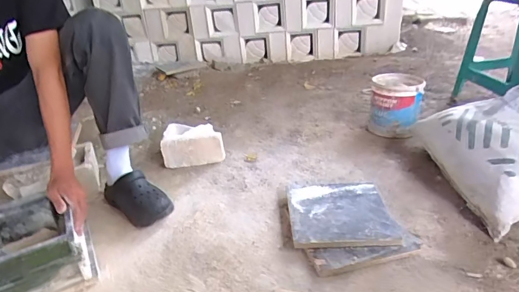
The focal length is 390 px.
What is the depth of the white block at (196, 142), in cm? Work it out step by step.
Edge pixels: (160, 146), (224, 146)
Real size ≈ 22.0 cm
Size in pixels = 224 − 160 = 64 px
Depth = focal length × real size ÷ size in pixels = 390 × 22.0 ÷ 64 = 134.1 cm
